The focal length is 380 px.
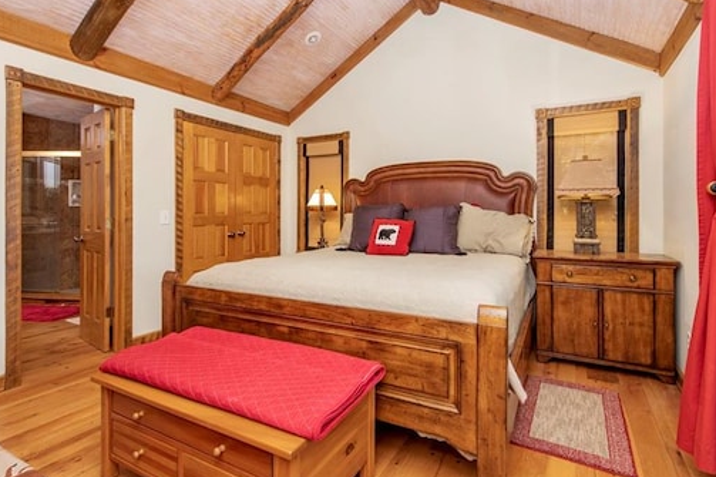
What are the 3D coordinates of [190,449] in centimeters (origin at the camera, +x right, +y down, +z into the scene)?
(-60, 76, 147)

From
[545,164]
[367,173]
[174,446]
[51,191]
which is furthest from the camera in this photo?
[51,191]

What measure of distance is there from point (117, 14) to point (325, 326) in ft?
8.55

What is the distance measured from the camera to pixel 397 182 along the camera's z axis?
3987 millimetres

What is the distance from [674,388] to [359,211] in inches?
103

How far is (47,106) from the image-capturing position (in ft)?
16.0

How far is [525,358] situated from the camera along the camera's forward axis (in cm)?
257

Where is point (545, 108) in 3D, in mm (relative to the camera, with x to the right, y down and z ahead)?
(1710, -1178, 3326)

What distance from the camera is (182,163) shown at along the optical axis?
371cm

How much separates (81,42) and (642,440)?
14.1 ft

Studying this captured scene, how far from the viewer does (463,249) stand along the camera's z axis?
311 centimetres

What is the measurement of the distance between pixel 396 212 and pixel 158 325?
2.39m

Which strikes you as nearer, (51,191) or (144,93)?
(144,93)

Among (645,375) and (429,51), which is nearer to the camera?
(645,375)

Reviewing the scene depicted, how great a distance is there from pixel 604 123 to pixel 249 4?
3.19 meters

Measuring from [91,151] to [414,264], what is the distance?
3036 millimetres

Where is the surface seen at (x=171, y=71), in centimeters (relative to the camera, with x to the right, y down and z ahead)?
(-170, -154, 357)

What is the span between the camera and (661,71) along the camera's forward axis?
9.31 ft

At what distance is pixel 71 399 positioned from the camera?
8.35ft

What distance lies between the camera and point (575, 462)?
5.68ft

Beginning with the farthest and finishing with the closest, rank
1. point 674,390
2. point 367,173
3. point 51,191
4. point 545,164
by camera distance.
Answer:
point 51,191, point 367,173, point 545,164, point 674,390

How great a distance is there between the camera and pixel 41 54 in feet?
9.10
